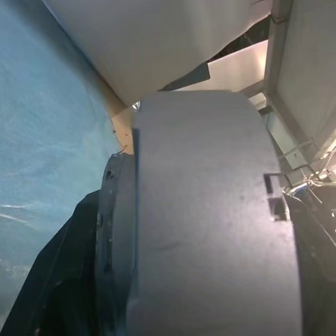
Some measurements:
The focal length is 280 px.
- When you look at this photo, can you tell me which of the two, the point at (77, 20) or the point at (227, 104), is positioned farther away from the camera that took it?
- the point at (77, 20)
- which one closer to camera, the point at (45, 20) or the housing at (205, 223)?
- the housing at (205, 223)
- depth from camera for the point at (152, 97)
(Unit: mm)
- approx. 73 millimetres
